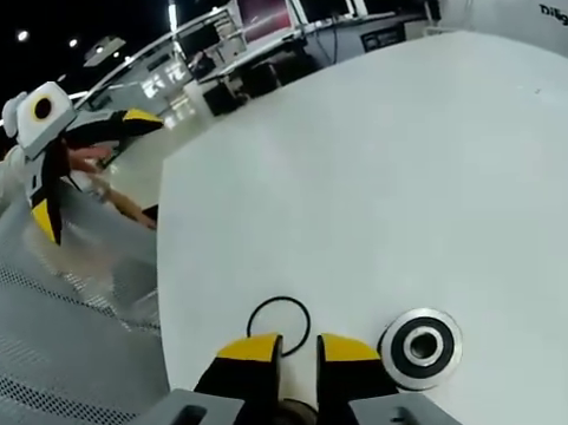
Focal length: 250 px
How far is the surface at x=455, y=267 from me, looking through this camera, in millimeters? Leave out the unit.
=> 127
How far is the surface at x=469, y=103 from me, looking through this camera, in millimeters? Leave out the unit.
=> 240
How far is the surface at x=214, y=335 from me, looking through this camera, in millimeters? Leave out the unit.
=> 160
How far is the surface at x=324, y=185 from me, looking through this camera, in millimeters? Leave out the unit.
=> 231
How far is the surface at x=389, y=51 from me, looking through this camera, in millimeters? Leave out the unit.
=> 534
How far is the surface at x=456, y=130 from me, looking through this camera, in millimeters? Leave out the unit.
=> 213
